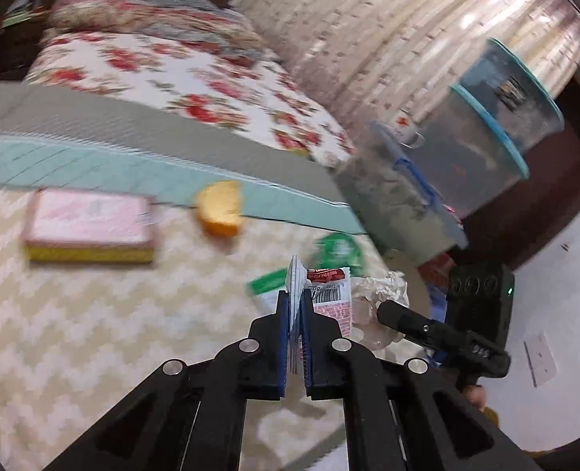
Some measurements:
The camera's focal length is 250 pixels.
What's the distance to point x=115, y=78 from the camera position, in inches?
16.4 in
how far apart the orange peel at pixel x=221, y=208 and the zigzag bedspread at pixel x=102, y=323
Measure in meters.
0.182 m
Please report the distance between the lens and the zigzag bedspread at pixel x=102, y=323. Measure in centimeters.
12.9 cm
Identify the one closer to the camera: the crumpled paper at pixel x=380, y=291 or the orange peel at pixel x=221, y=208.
the crumpled paper
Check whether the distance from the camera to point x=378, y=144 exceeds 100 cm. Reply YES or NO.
NO
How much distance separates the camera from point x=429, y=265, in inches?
48.2 in
